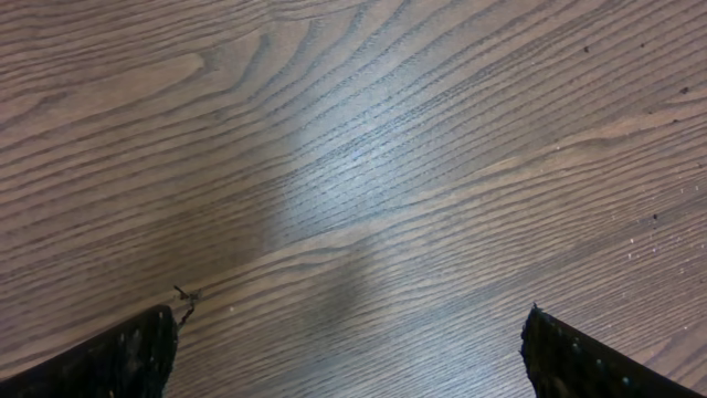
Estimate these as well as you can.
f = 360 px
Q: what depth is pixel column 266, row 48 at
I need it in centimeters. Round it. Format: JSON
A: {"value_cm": 21}
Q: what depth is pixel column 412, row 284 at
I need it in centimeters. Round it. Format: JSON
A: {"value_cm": 23}
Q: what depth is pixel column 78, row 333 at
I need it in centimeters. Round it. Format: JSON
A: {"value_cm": 20}
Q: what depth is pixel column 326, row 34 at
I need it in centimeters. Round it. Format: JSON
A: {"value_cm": 21}
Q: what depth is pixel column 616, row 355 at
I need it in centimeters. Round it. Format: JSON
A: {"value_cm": 7}
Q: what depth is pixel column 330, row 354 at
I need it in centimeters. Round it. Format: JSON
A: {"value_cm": 22}
